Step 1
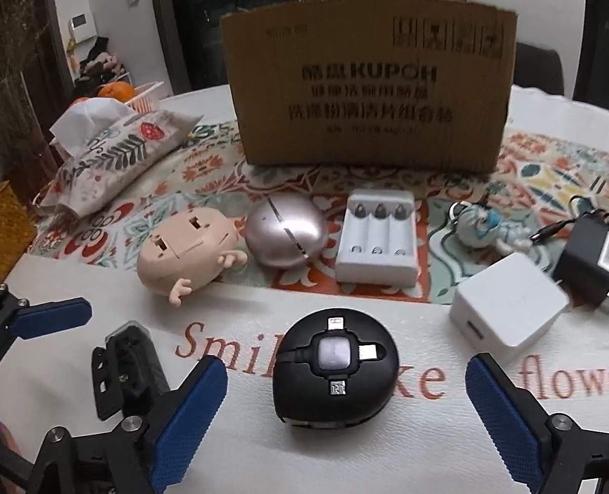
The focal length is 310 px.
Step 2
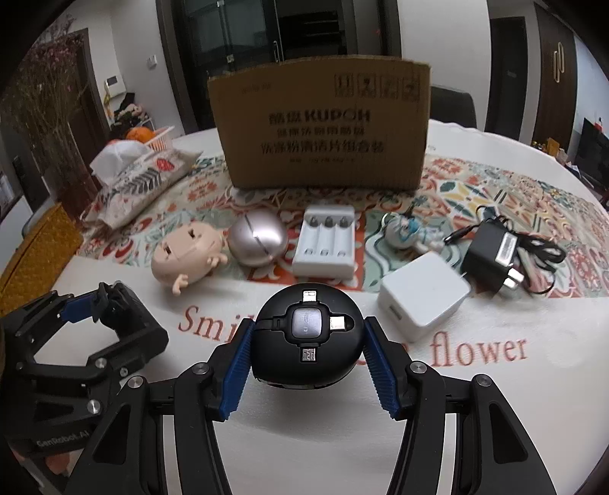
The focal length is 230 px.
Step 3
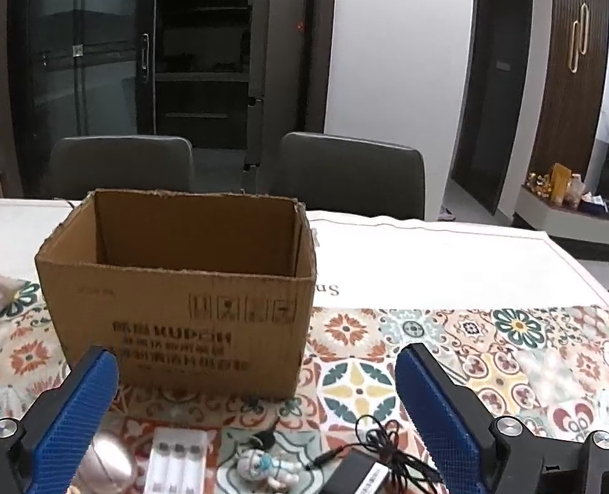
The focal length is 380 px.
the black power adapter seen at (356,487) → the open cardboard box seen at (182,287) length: 0.20 metres
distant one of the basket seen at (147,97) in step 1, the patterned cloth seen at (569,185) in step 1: the basket
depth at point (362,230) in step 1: 0.20 metres
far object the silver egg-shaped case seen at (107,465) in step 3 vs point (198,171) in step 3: point (198,171) in step 3
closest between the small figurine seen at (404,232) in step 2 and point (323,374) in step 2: point (323,374) in step 2
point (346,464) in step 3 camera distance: 0.26 metres
